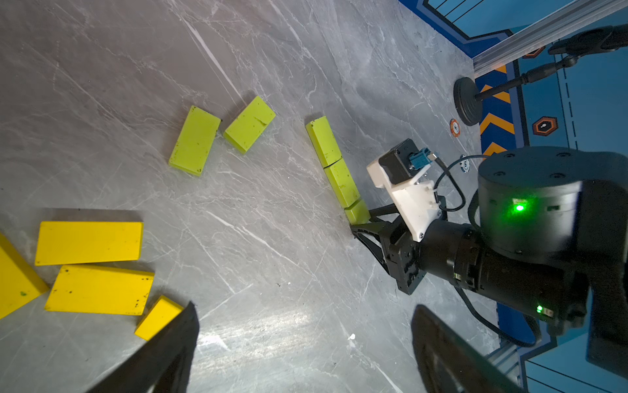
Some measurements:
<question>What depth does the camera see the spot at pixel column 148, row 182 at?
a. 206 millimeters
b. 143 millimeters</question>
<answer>a</answer>
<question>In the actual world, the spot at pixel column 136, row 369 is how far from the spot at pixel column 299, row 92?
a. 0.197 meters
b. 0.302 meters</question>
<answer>b</answer>
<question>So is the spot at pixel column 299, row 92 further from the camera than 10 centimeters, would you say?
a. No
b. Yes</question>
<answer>b</answer>
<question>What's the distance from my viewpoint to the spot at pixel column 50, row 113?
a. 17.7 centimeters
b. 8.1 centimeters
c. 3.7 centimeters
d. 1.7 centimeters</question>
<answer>a</answer>
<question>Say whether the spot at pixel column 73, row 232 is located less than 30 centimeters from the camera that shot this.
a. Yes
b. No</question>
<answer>a</answer>
